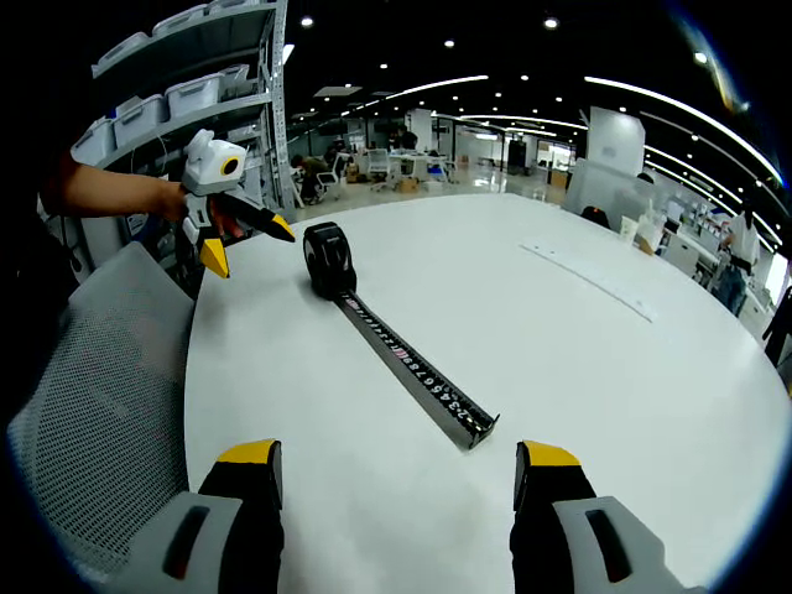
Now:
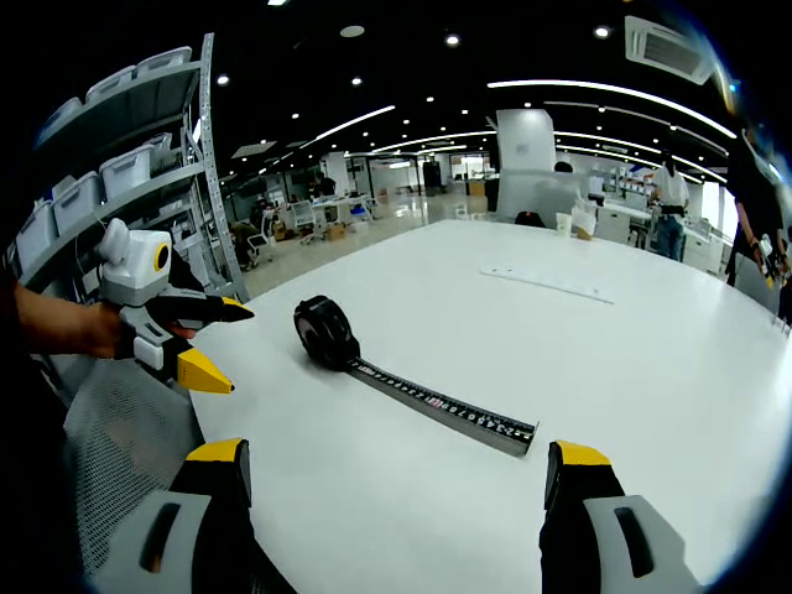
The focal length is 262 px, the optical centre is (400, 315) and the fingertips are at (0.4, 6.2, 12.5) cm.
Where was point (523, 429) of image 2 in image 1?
[478, 418]
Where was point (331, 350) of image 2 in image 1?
[325, 276]
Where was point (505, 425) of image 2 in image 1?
[461, 404]
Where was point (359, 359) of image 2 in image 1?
[352, 292]
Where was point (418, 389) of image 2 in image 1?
[391, 335]
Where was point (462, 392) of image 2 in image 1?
[434, 354]
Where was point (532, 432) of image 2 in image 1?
[489, 425]
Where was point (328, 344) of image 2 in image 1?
[323, 269]
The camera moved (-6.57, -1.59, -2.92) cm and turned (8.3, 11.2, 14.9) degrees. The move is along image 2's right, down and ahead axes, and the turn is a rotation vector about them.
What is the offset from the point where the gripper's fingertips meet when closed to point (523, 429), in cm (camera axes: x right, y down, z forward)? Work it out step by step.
Same point in image 1: (478, 418)
Lens distortion: too large to triangulate
Estimated depth ≈ 19.6 cm
Right of the camera ≈ 10.8 cm
Down from the camera ≈ 10.0 cm
From the fingertips = (right, down, depth) - fingertips = (10.8, 10.0, 19.6) - (0.4, 6.2, 12.5) = (10.4, 3.8, 7.1) cm
Would closing now pinch that exact spot? no
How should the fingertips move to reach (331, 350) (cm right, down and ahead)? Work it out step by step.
Same point in image 1: (325, 276)
Lens distortion: small
Without the rotation = (325, 276) rotated by (-8.3, -11.2, -14.9) degrees = (263, 341)
Parallax in x = 263 - 331 = -68 px
Pixels from centre = 263 - 400 = -137 px
Depth = (focal length * move right - pixels from centre * move ahead) / parallax = (262 * (-6.57) - (-137) * (-2.92)) / (-68) = (-1721.34 - 400.04) / (-68) = -2121.38 / (-68) = 31.2 cm
Right of the camera ≈ -8.5 cm
Down from the camera ≈ 4.3 cm
From the fingertips = (right, down, depth) - fingertips = (-8.5, 4.3, 31.2) - (0.4, 6.2, 12.5) = (-8.9, -1.9, 18.7) cm
Would closing now pinch that exact spot? no
